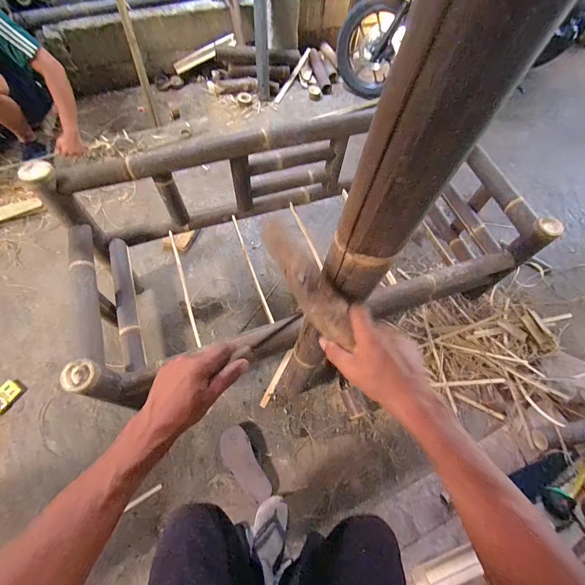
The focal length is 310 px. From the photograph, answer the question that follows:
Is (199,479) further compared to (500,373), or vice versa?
(500,373)

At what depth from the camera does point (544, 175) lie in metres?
1.863

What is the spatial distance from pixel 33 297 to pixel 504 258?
6.108 feet

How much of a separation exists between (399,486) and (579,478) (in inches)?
23.69

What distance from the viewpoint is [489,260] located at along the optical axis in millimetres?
1106

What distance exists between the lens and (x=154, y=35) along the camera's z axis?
1680 mm

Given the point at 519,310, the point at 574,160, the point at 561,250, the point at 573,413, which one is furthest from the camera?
the point at 574,160

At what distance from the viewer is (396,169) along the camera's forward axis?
259mm

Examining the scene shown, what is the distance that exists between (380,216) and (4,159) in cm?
204.4

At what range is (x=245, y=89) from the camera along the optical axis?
1.848m

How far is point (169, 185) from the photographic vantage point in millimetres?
951

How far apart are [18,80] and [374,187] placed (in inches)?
75.29

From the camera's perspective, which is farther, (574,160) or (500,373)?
(574,160)

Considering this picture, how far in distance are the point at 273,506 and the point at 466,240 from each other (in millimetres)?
1227

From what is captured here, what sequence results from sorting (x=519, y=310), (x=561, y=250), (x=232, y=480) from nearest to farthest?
(x=232, y=480)
(x=519, y=310)
(x=561, y=250)

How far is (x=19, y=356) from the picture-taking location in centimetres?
119.2

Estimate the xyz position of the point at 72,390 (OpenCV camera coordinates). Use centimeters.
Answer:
(-49.4, 22.0, 70.3)

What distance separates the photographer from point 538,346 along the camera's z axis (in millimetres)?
1211

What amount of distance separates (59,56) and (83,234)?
1.387 metres

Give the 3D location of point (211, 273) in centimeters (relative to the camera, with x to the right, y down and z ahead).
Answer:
(-36.5, -8.5, 140.4)

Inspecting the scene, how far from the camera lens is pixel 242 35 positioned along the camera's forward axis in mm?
1813

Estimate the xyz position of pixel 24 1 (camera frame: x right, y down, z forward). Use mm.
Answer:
(-1333, -1445, 1554)

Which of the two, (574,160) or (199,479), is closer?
(199,479)
